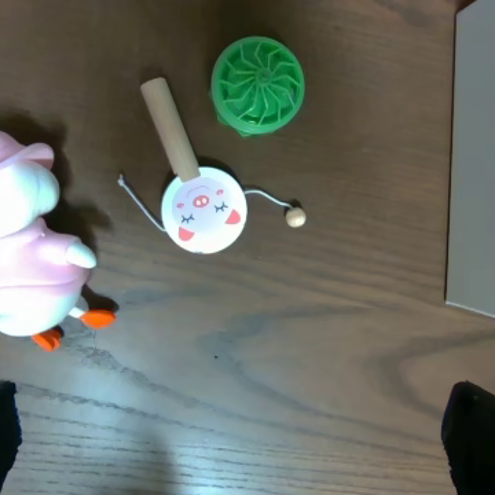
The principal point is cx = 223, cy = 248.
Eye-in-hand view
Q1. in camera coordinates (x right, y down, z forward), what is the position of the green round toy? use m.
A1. (0.019, -0.087, 0.238)

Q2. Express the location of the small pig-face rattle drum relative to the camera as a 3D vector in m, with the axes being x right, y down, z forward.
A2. (-0.013, -0.024, 0.257)

